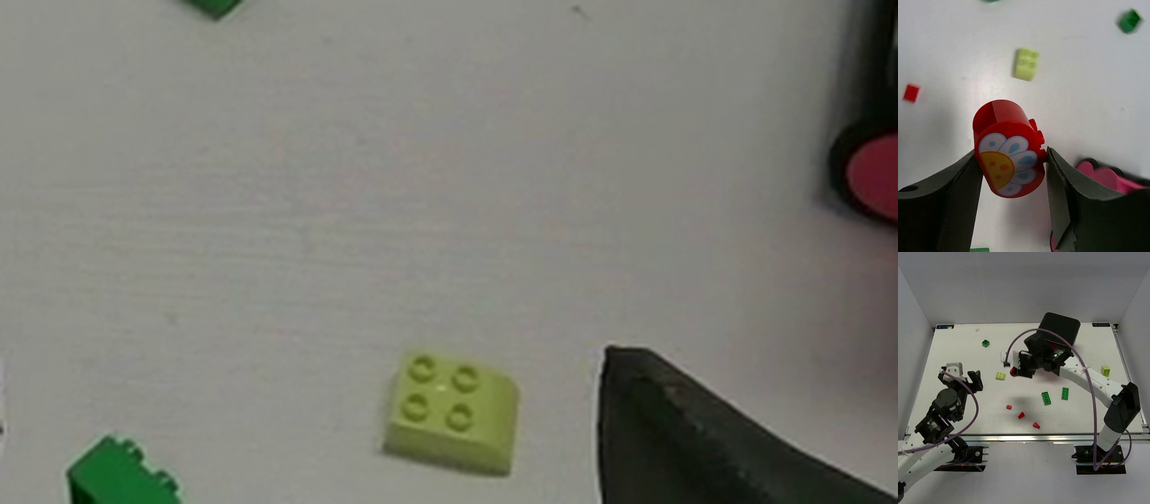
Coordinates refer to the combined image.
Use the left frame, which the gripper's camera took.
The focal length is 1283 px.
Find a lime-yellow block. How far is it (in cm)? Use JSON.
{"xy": [450, 411], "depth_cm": 45.3}
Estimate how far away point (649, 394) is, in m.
0.125
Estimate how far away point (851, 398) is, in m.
0.502
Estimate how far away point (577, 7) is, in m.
0.616
